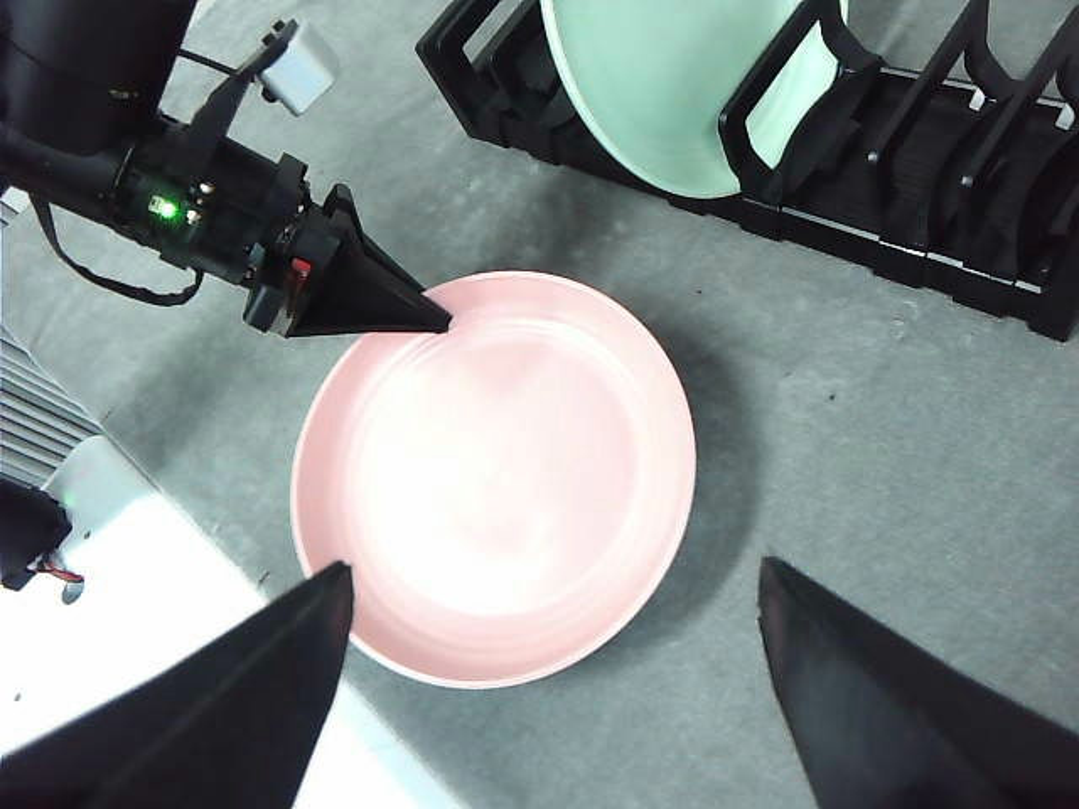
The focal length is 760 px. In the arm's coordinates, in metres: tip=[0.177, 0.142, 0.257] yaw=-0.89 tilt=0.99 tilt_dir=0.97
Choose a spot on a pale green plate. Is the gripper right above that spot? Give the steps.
Pale green plate: at (675, 86)
Spot straight below the gripper: (784, 765)
Offset right in the image: about 0.007 m (measured parallel to the ground, though from here the point appears left of the landing spot)
Offset up in the image: about 0.312 m
Image right, in the arm's axes = (cos(yaw), sin(yaw)) = (cos(-0.89), sin(-0.89)) = (0.629, -0.777)
Image up, in the arm's axes = (-sin(yaw), cos(yaw)) = (0.777, 0.629)
Move = offset right * image right + offset up * image up = 0.007 * (0.629, -0.777) + 0.312 * (0.777, 0.629) = (0.247, 0.191) m
Target = tip + move = (0.177, 0.142) + (0.247, 0.191) = (0.424, 0.333) m
Distance to move = sqrt(0.247^2 + 0.191^2) = 0.312 m
Lined up (within 0.02 m)? 0.312 >= 0.02, so no
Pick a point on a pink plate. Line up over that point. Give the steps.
Pink plate: at (498, 481)
Spot straight below the gripper: (784, 765)
Offset right in the image: about -0.123 m
Offset up in the image: about 0.138 m
Image right, in the arm's axes = (cos(yaw), sin(yaw)) = (cos(-0.89), sin(-0.89)) = (0.629, -0.777)
Image up, in the arm's axes = (-sin(yaw), cos(yaw)) = (0.777, 0.629)
Move = offset right * image right + offset up * image up = -0.123 * (0.629, -0.777) + 0.138 * (0.777, 0.629) = (0.030, 0.182) m
Target = tip + move = (0.177, 0.142) + (0.030, 0.182) = (0.207, 0.324) m
Distance to move = sqrt(0.030^2 + 0.182^2) = 0.184 m
Lined up before the move (within 0.02 m)? 0.184 >= 0.02, so no
